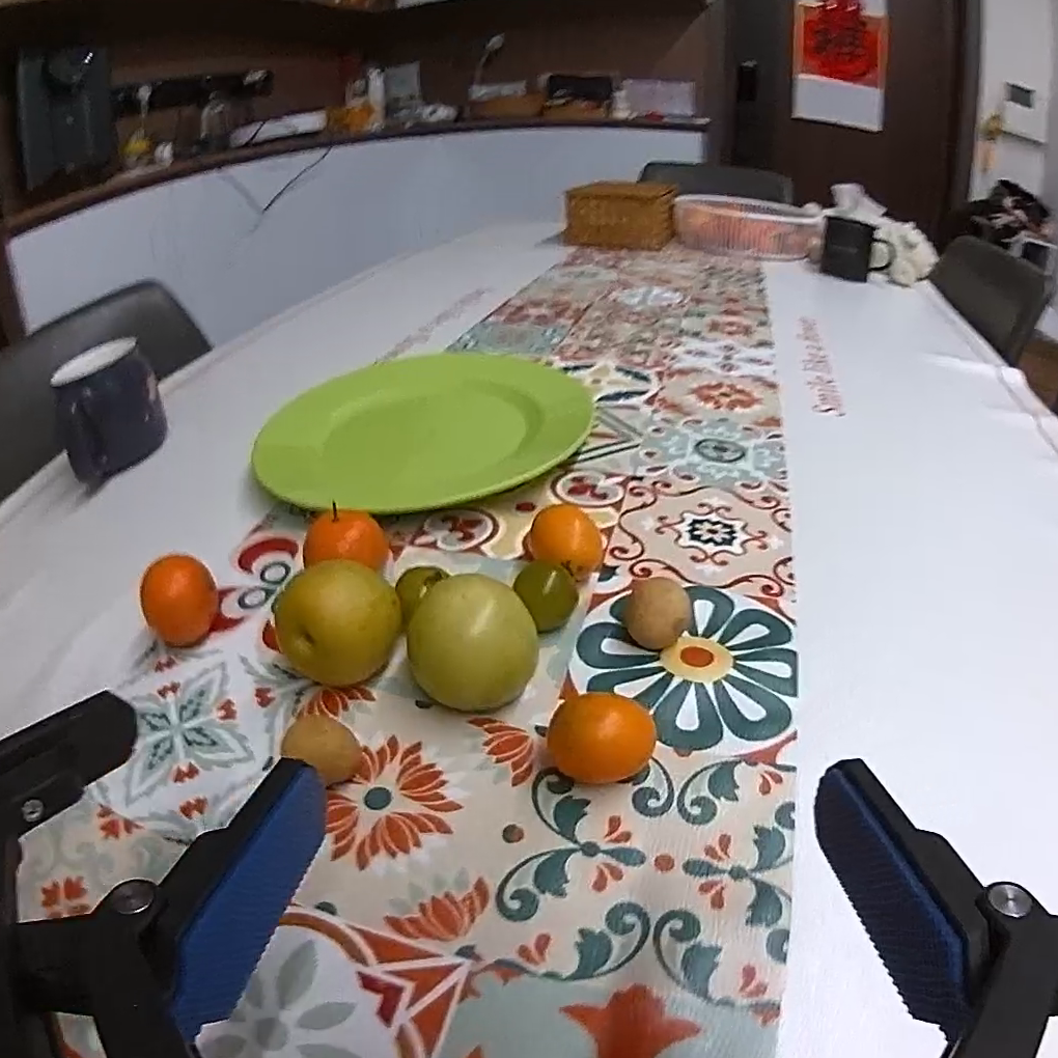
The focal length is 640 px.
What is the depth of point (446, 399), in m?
0.45
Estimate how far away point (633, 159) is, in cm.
173.2
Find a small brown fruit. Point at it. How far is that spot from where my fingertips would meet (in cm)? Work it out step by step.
Where the fingertips would meet: pixel (576, 755), depth ≈ 12.9 cm
Small brown fruit: pixel (656, 615), depth ≈ 25.4 cm
Ahead = object depth - fingertip depth = 25.4 - 12.9 = 12.5 cm
Right of the fingertips ≈ 3.3 cm
Down from the fingertips ≈ -2.2 cm
Straight-line distance = √(ahead² + right² + down²) = √(12.5² + 3.3² + (-2.2)²) = 13.1 cm
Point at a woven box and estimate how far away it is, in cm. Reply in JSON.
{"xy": [604, 213], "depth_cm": 91.2}
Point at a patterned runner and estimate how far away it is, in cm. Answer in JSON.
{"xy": [511, 995], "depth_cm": 15.8}
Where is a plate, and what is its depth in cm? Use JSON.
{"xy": [419, 433], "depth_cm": 41.2}
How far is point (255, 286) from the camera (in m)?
1.23
